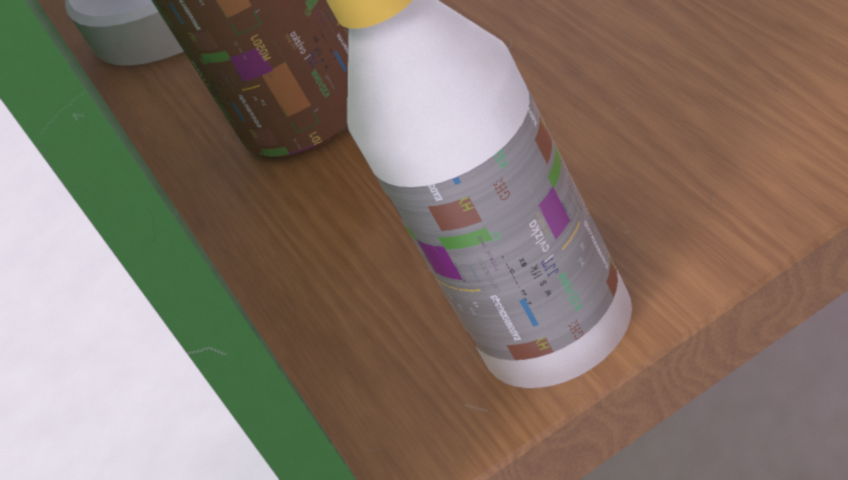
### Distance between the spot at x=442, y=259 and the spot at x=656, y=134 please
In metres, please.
0.151

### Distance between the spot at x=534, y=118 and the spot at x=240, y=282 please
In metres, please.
0.218

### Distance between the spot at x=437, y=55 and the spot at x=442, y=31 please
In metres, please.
0.008

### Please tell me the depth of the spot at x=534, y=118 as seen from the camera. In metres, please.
0.573

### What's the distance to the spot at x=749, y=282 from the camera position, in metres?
0.614

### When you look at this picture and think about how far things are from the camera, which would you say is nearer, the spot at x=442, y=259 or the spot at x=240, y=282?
spot at x=442, y=259

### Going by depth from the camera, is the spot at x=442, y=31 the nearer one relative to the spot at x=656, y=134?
yes

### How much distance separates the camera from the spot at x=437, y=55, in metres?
0.545

